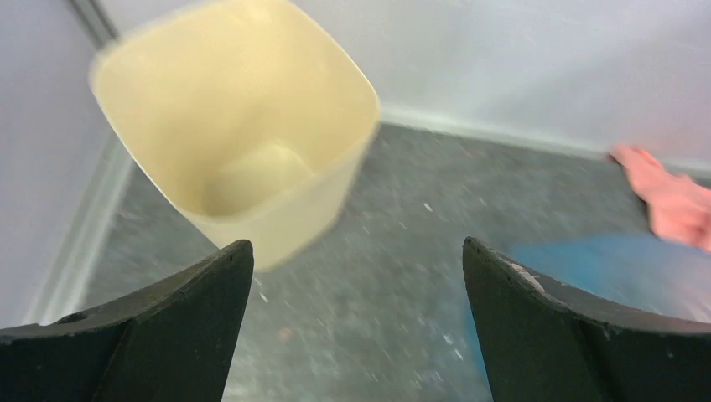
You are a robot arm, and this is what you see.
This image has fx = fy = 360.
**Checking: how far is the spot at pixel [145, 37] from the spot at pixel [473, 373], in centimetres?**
Around 55.5 centimetres, point to point.

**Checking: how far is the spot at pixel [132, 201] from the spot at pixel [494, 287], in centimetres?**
Around 55.6 centimetres, point to point.

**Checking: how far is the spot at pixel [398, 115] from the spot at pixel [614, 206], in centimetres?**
Around 42.1 centimetres, point to point.

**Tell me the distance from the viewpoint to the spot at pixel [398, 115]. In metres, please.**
It's roughly 0.647 metres from the lens.

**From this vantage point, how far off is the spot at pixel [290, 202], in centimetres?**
33.5 centimetres or so.

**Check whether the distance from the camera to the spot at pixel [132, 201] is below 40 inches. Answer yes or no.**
yes

